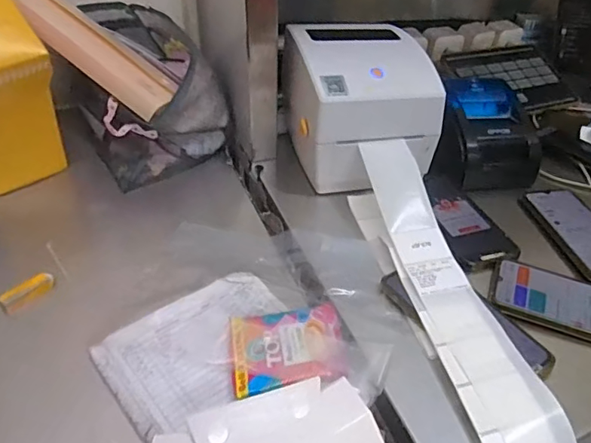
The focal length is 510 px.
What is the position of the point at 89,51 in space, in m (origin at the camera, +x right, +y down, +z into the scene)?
(-0.251, -0.212, 0.655)

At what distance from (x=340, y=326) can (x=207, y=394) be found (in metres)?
0.13

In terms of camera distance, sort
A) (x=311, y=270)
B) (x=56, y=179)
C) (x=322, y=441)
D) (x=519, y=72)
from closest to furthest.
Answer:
(x=322, y=441), (x=311, y=270), (x=56, y=179), (x=519, y=72)

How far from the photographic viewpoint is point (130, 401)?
0.47m

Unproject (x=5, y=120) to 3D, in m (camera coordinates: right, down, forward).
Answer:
(-0.337, -0.122, 0.645)

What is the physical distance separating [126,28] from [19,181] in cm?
29.2

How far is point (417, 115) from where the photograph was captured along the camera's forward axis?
24.17 inches

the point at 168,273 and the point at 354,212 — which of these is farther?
the point at 354,212

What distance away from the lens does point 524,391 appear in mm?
437

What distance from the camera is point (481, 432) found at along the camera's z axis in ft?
1.35

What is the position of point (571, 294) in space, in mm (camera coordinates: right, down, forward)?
(295, 78, 521)

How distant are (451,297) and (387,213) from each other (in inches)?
4.94

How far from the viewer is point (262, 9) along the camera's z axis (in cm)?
61.8

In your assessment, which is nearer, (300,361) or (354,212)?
(300,361)

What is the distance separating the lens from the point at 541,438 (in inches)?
16.28

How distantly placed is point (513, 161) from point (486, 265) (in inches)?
7.48

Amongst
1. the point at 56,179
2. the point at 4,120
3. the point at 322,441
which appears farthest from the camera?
the point at 56,179

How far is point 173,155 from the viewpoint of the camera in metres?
0.76

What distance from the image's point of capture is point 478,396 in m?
0.43

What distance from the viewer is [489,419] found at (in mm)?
417

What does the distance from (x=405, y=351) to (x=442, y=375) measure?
0.04 m

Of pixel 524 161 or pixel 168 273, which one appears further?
pixel 524 161

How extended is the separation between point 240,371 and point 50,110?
0.43 m
